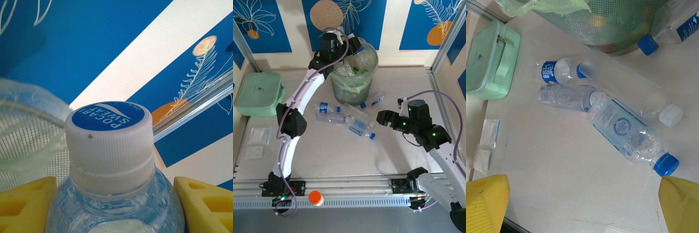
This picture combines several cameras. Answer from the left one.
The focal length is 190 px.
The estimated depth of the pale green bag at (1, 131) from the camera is 16.0 centimetres.
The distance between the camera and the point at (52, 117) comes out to 17.4 centimetres.
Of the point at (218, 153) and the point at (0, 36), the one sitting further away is the point at (218, 153).
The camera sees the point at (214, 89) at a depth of 56.9 centimetres.
